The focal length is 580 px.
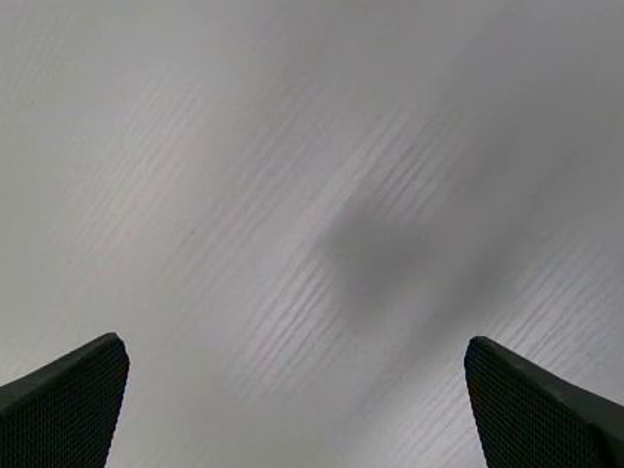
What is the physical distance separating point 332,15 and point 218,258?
0.116 m

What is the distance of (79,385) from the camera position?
115 millimetres

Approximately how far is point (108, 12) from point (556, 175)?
20.9cm

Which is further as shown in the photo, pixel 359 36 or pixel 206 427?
pixel 206 427

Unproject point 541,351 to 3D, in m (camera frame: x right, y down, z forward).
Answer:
(0.095, 0.049, 0.237)

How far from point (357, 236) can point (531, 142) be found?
0.258ft

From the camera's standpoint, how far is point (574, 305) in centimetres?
23.3

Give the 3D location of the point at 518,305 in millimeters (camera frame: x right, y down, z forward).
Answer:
(85, 30, 238)

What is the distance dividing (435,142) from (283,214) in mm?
71

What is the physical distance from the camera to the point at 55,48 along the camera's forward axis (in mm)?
280

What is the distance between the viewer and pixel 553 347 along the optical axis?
0.774 feet

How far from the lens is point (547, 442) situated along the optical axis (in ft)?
0.318

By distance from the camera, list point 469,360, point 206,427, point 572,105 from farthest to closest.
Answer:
point 206,427 > point 572,105 > point 469,360

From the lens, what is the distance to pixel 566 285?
0.764 feet

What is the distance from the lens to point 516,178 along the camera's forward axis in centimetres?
23.5

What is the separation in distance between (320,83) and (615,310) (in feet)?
0.496

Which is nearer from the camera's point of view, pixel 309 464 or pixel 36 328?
pixel 309 464

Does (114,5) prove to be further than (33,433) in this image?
Yes

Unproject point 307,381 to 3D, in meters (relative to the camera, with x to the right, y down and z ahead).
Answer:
(-0.002, 0.068, 0.263)

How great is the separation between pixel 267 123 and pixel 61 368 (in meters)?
0.166

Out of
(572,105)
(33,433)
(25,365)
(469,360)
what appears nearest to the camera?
(33,433)

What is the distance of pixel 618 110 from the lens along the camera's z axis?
22.4 cm

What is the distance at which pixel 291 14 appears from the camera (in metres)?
0.251
